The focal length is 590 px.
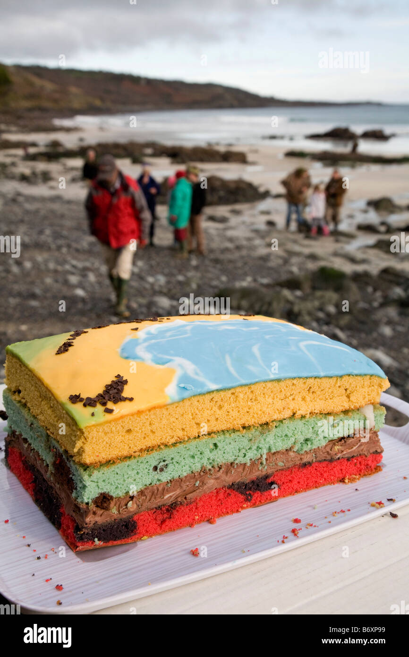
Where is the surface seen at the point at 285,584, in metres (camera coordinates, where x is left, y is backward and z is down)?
(-0.37, -2.73, 1.19)

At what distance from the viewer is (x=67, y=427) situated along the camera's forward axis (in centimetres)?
295

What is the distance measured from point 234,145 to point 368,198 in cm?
3097

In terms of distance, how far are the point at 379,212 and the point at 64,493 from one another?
2254cm

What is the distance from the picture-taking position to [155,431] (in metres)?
3.09

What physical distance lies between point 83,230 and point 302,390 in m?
14.2

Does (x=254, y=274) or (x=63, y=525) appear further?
(x=254, y=274)

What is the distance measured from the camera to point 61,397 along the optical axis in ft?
9.57

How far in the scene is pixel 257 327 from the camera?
153 inches

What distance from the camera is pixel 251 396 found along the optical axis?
10.9 feet

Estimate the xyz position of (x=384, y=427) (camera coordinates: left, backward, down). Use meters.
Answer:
(-1.32, -4.32, 0.73)

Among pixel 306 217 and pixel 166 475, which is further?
pixel 306 217

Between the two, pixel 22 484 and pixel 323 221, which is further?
pixel 323 221

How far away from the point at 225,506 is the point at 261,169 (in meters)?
35.3

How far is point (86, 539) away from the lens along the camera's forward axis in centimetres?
301

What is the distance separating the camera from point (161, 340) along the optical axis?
349 cm

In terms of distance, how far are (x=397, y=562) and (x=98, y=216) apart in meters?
6.43

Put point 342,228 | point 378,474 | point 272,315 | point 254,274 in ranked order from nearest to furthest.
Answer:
point 378,474
point 272,315
point 254,274
point 342,228

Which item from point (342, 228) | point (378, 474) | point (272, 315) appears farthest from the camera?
point (342, 228)

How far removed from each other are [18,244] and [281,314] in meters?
7.16

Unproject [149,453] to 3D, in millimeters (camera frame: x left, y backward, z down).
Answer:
(293, -3158, 670)

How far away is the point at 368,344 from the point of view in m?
9.24

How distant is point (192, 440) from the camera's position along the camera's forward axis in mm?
3297
